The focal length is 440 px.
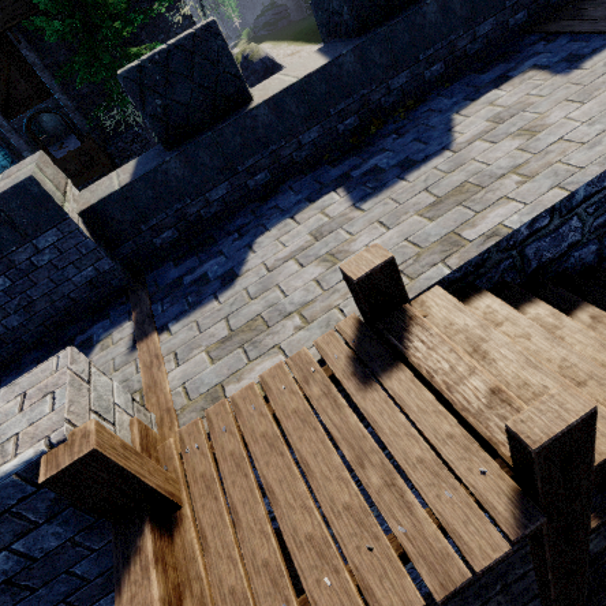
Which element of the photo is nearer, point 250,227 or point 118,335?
point 118,335

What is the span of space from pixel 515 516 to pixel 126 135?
2640 cm

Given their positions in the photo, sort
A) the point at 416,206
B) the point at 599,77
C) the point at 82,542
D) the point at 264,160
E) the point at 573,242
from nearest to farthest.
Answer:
the point at 82,542 < the point at 573,242 < the point at 416,206 < the point at 599,77 < the point at 264,160

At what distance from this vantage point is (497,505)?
81.0 inches

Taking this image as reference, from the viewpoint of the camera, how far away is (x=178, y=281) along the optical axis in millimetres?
5629

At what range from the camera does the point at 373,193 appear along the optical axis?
5.15m

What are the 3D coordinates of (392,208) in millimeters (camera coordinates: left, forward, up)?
(-975, 4752, 1004)

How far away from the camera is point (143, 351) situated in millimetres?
4696

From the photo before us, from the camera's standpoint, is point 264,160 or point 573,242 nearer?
point 573,242

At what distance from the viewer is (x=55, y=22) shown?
58.2ft

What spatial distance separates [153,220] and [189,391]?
296 centimetres

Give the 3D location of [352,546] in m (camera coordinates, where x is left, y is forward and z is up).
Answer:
(-0.27, 2.21, -1.29)

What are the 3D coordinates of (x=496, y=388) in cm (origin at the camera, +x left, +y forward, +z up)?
(-114, 249, -51)

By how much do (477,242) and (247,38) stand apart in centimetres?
9153

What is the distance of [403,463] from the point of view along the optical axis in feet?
7.95

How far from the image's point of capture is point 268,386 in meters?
3.34

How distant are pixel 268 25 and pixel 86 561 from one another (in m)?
89.2

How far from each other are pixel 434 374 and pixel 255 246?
10.6ft

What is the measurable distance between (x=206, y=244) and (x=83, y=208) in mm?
1530

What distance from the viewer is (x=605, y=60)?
5.11 m

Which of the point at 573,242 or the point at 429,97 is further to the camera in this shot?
the point at 429,97

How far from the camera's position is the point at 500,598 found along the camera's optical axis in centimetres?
654

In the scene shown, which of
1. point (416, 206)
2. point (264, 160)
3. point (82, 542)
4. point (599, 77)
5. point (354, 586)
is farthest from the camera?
point (264, 160)
